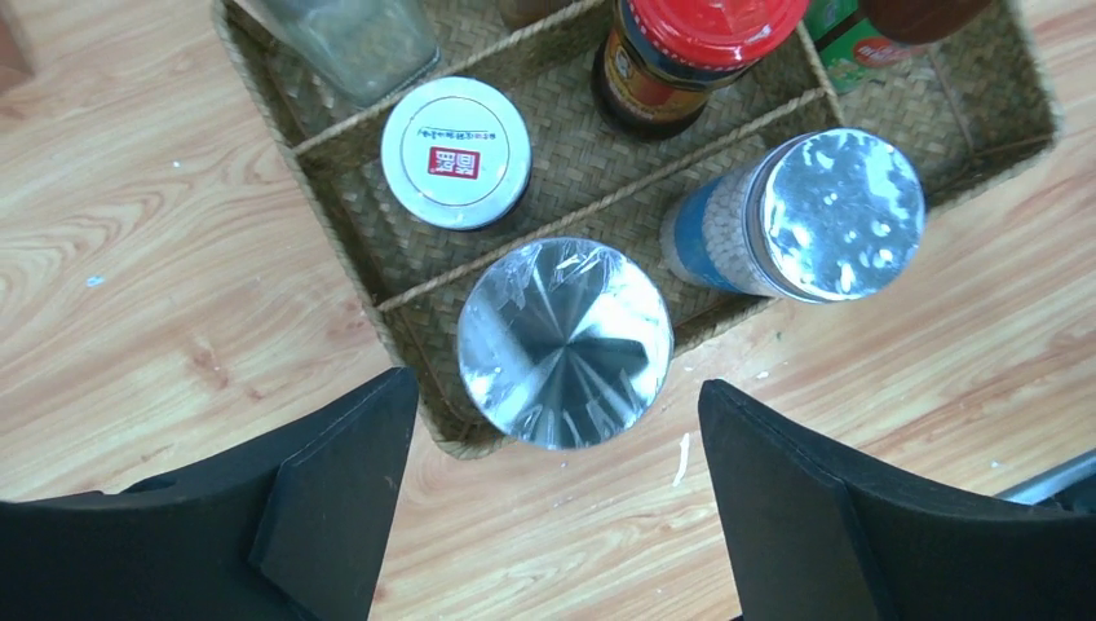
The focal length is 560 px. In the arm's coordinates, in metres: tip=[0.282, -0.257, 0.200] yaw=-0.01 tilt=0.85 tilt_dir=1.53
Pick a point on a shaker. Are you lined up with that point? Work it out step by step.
Shaker: at (565, 330)
Going straight down, the gripper lands at: (552, 372)
Offset right in the picture ≈ 0.004 m
Offset up in the picture ≈ 0.014 m
Picture right, in the arm's axes = (cos(yaw), sin(yaw)) = (cos(-0.01), sin(-0.01)) = (1.000, -0.010)
Picture up, in the arm's axes = (-sin(yaw), cos(yaw)) = (0.010, 1.000)
Move = offset right × picture right + offset up × picture up = 0.004 × (1.000, -0.010) + 0.014 × (0.010, 1.000) = (0.004, 0.014) m
New position = tip + move = (0.282, -0.257) + (0.004, 0.014) = (0.286, -0.243) m
Length of the move = √(0.004² + 0.014²) = 0.015 m
Lined up (within 0.02 m)? 0.015 < 0.02, so yes
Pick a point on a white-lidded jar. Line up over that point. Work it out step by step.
White-lidded jar: at (454, 141)
Going straight down, the gripper lands at: (552, 372)
Offset right in the picture ≈ -0.041 m
Offset up in the picture ≈ 0.087 m
Picture right, in the arm's axes = (cos(yaw), sin(yaw)) = (cos(-0.01), sin(-0.01)) = (1.000, -0.010)
Picture up, in the arm's axes = (-sin(yaw), cos(yaw)) = (0.010, 1.000)
Move = offset right × picture right + offset up × picture up = -0.041 × (1.000, -0.010) + 0.087 × (0.010, 1.000) = (-0.040, 0.087) m
New position = tip + move = (0.282, -0.257) + (-0.040, 0.087) = (0.242, -0.170) m
Length of the move = √((-0.040)² + 0.087²) = 0.096 m
Already lined up (within 0.02 m)? 0.096 ≥ 0.02, so no
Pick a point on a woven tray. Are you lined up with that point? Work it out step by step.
Woven tray: at (960, 106)
Going straight down, the gripper lands at: (552, 372)
Offset right in the picture ≈ 0.242 m
Offset up in the picture ≈ 0.143 m
Picture right, in the arm's axes = (cos(yaw), sin(yaw)) = (cos(-0.01), sin(-0.01)) = (1.000, -0.010)
Picture up, in the arm's axes = (-sin(yaw), cos(yaw)) = (0.010, 1.000)
Move = offset right × picture right + offset up × picture up = 0.242 × (1.000, -0.010) + 0.143 × (0.010, 1.000) = (0.243, 0.141) m
New position = tip + move = (0.282, -0.257) + (0.243, 0.141) = (0.525, -0.116) m
Length of the move = √(0.243² + 0.141²) = 0.281 m
Lined up (within 0.02 m)? 0.281 ≥ 0.02, so no
